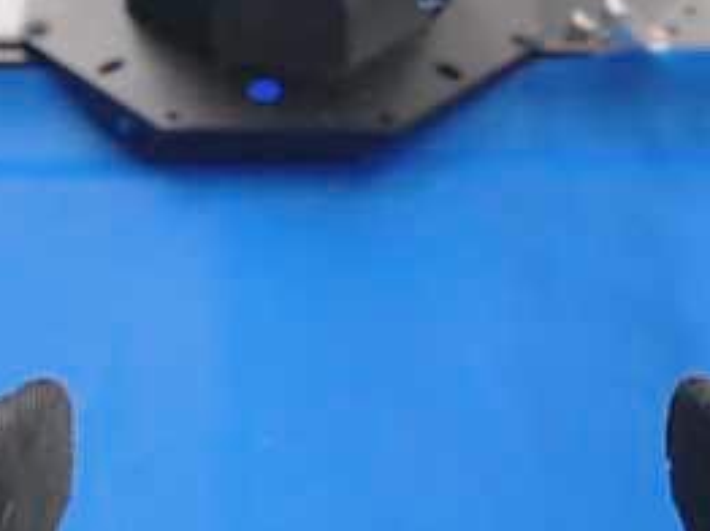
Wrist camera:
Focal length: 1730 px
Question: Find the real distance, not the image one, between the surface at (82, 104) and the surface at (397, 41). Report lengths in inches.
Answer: 4.8 inches

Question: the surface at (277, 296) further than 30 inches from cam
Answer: no

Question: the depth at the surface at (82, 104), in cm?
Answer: 66.0 centimeters

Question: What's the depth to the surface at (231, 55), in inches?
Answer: 25.7 inches

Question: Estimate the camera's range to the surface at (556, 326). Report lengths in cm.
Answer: 59.3 centimeters

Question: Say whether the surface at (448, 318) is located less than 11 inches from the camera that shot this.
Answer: no

